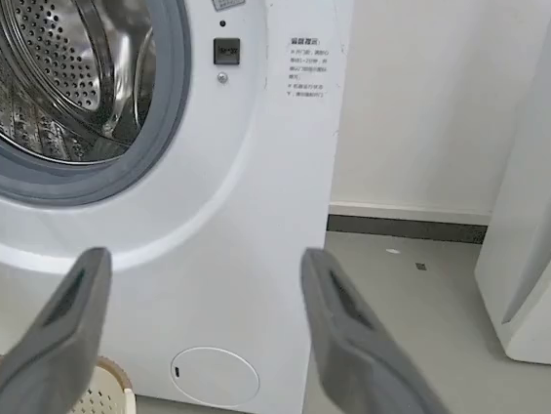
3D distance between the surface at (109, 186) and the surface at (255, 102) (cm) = 17.6
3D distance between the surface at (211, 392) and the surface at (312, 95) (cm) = 39.6
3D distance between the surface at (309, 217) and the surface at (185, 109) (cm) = 15.2
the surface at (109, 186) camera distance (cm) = 48.3
